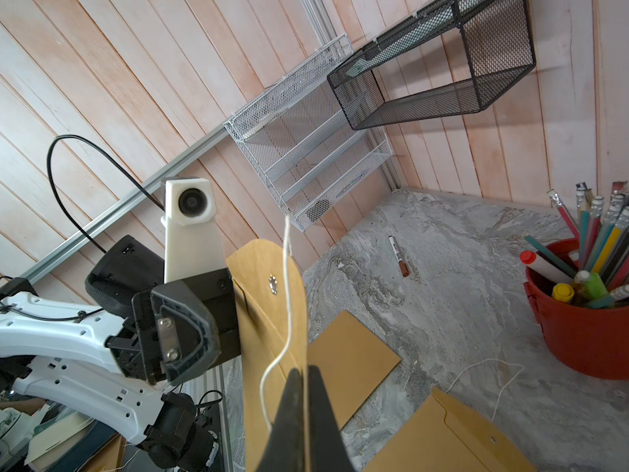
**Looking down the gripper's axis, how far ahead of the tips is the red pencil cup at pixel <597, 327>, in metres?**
0.133

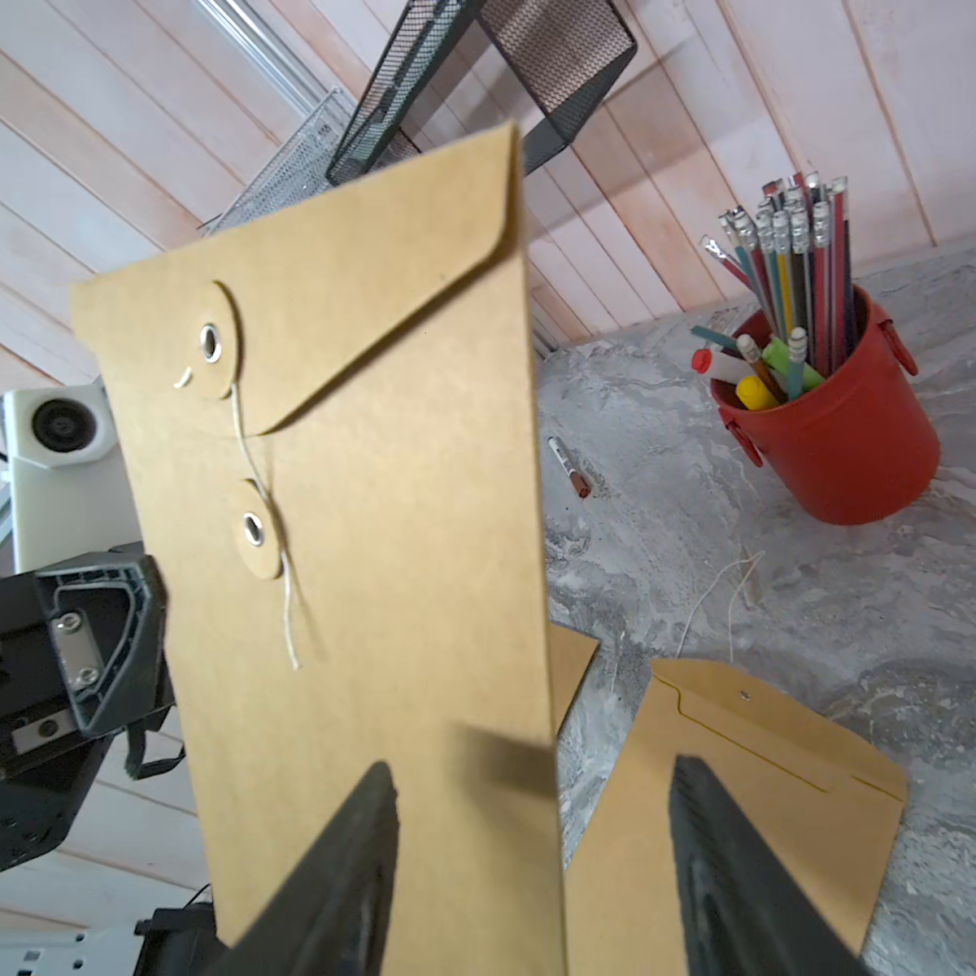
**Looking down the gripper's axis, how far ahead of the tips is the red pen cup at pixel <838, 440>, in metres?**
0.231

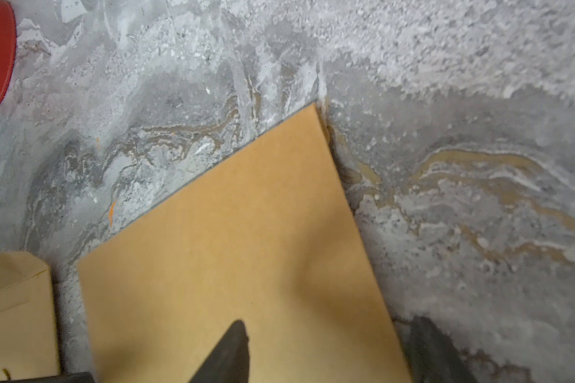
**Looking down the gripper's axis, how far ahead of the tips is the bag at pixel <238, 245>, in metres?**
0.038

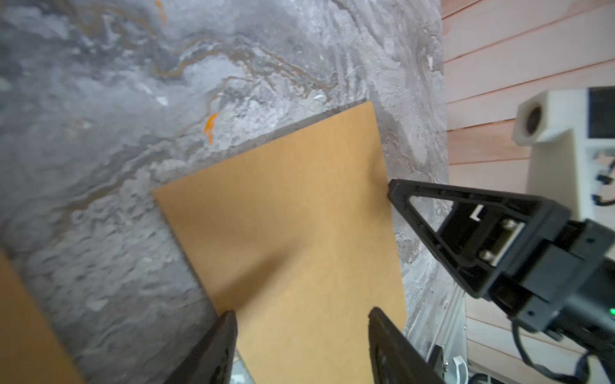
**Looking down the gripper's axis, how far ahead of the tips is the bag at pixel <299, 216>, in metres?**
0.045

